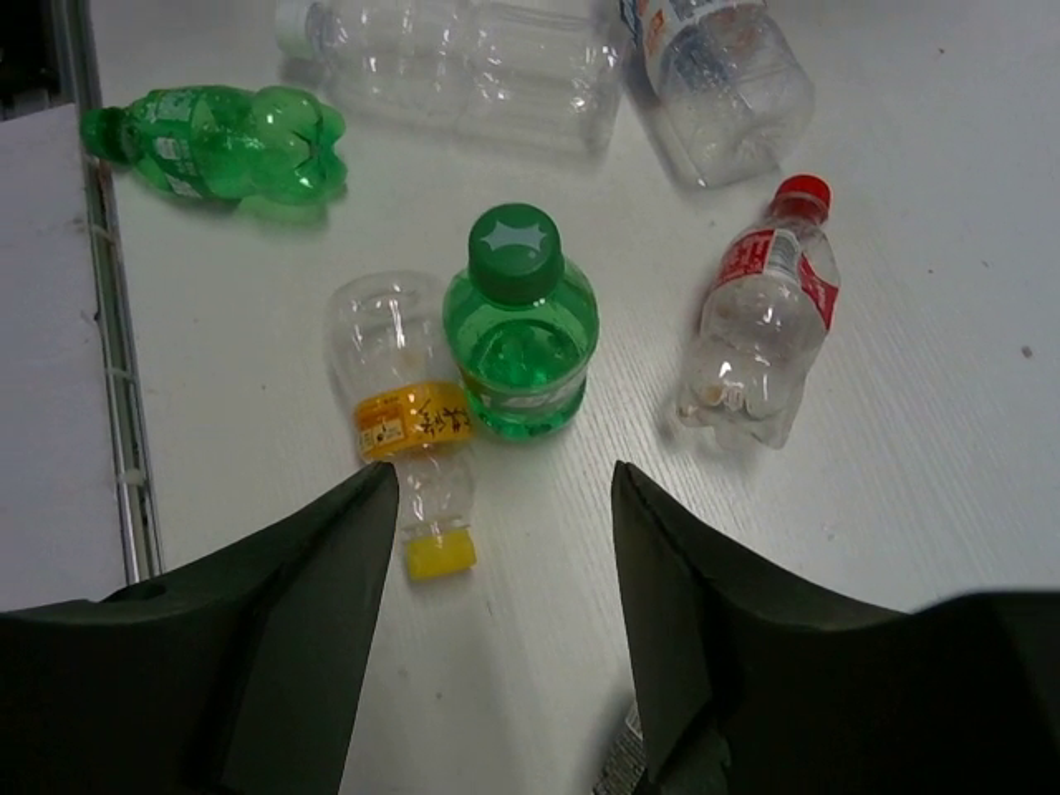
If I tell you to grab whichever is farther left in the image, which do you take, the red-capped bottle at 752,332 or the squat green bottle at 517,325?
The squat green bottle.

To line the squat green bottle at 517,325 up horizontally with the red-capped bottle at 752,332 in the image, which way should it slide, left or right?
Right.

